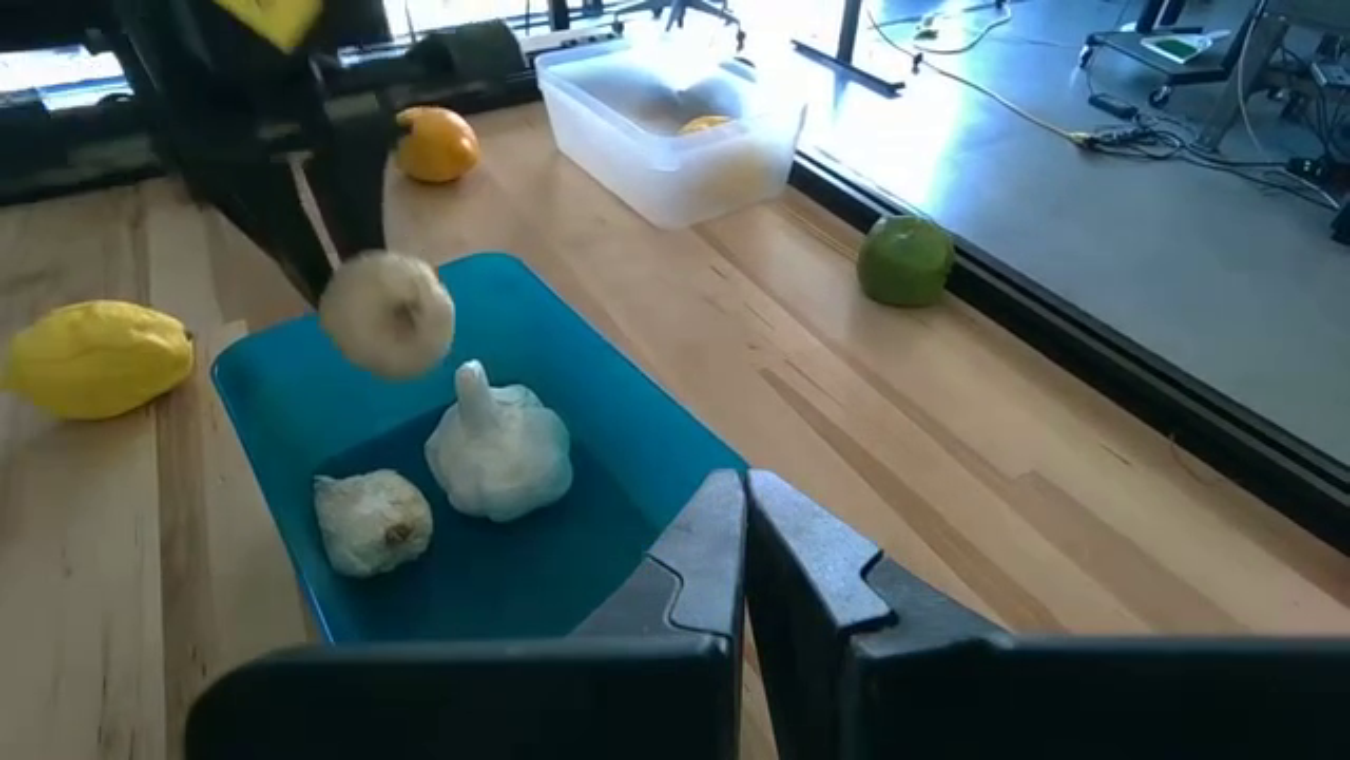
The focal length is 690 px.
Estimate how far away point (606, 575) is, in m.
0.262
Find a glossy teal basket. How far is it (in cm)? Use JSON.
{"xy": [509, 581], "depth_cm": 25.8}
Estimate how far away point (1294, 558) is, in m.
0.271
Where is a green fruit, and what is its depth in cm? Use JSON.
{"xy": [908, 256], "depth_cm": 37.2}
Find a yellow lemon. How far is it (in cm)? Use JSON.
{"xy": [100, 355], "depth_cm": 29.9}
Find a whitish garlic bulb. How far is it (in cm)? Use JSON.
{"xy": [387, 307], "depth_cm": 21.6}
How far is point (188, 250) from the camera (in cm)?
42.9
